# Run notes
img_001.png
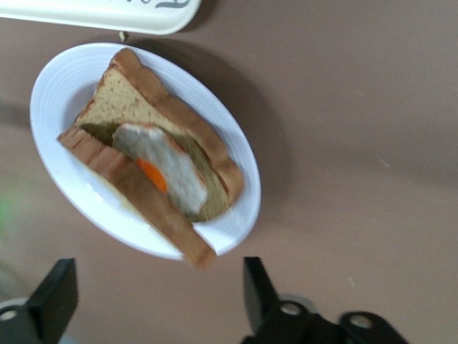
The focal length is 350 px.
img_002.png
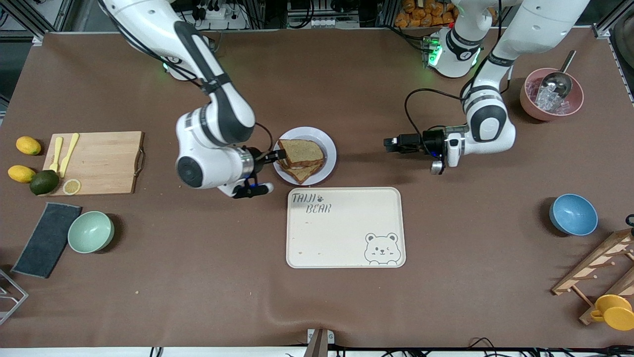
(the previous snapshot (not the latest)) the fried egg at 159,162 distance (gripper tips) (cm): 10.3
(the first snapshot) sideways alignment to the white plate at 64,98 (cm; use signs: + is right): -9.0
